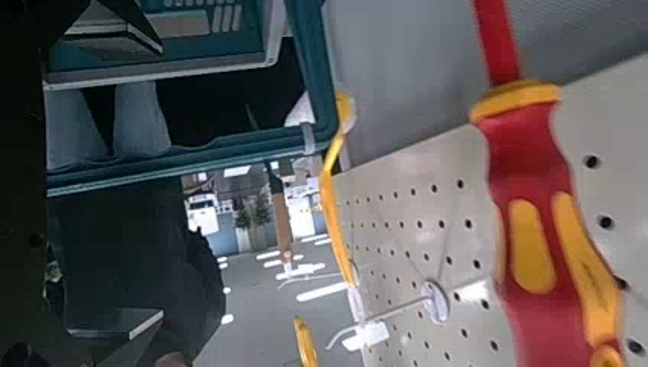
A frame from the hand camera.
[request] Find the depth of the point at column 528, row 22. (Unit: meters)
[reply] 0.207
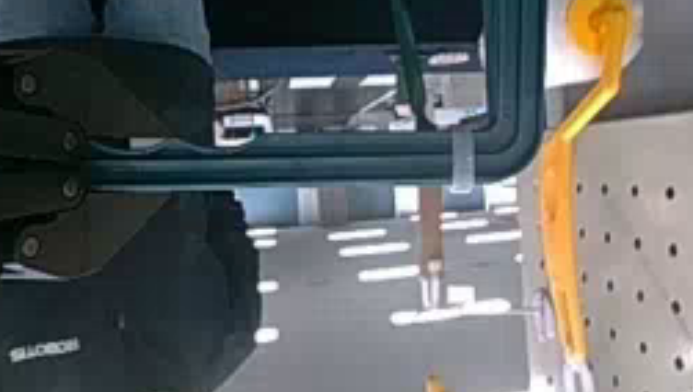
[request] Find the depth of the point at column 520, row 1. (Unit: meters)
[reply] 0.093
